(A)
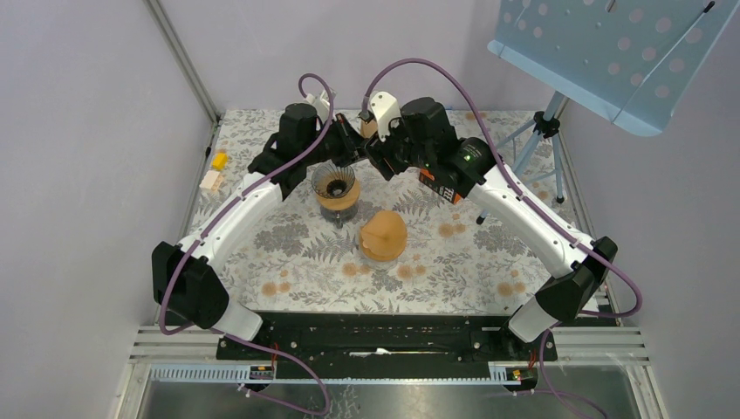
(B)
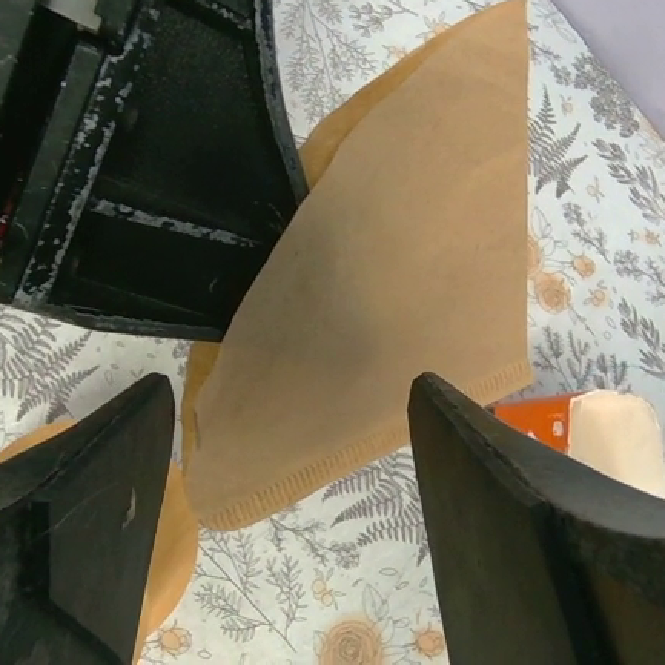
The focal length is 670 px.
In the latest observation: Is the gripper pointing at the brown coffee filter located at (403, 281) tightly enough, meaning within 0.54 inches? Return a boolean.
False
